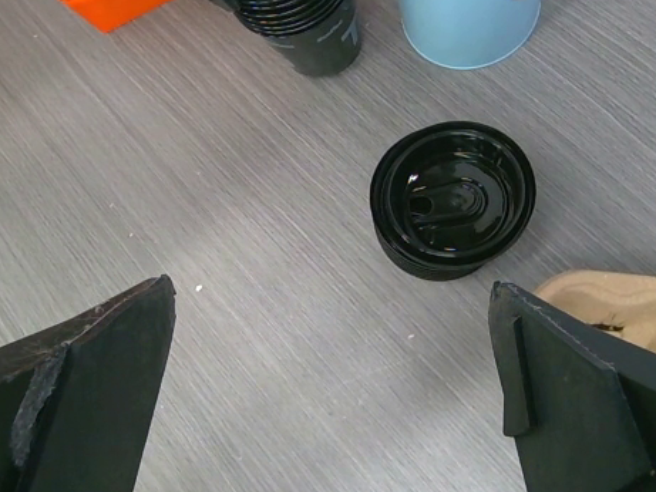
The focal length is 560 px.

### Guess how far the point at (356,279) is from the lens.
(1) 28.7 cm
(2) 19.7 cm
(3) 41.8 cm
3

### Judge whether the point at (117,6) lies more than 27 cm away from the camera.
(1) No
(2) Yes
2

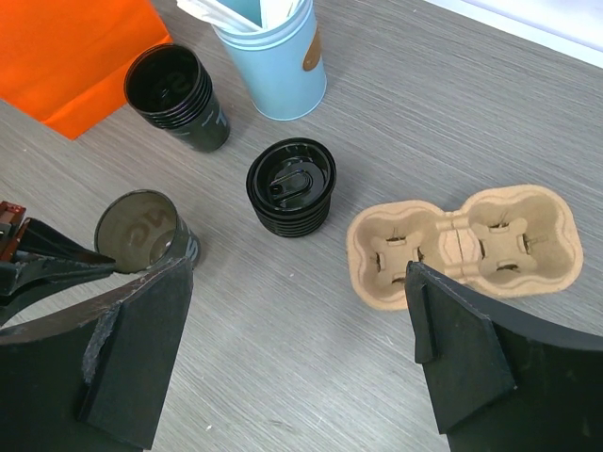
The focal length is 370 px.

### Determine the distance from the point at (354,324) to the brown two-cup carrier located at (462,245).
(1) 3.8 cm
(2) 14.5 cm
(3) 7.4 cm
2

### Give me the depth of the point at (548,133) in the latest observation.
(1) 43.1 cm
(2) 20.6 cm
1

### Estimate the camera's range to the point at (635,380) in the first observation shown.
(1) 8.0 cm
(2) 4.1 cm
1

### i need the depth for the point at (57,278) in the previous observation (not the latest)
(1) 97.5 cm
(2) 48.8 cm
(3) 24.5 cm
2

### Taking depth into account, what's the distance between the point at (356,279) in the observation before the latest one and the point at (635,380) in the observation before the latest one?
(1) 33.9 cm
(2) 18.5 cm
1

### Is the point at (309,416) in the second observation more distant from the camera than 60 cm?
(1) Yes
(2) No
2

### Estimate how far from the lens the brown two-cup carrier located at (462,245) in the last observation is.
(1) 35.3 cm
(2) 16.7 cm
1

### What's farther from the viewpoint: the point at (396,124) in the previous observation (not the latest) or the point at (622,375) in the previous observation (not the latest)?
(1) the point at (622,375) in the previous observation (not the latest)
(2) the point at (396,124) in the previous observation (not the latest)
2

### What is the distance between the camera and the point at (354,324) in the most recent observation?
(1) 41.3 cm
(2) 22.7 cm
1

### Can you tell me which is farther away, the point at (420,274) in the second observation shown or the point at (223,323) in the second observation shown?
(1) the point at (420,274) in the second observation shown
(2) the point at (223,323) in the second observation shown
2

